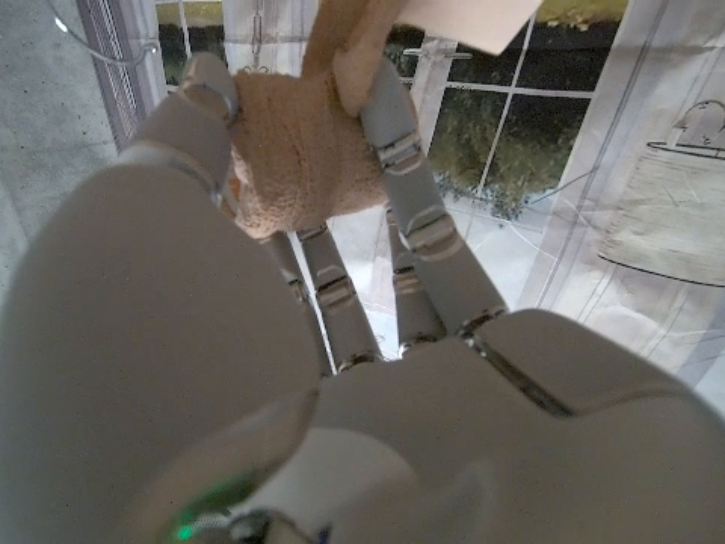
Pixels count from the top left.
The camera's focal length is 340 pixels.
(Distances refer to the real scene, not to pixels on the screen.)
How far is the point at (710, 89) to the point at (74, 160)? 43.6 inches
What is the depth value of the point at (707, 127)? 13.8 inches
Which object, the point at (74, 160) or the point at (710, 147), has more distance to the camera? the point at (74, 160)
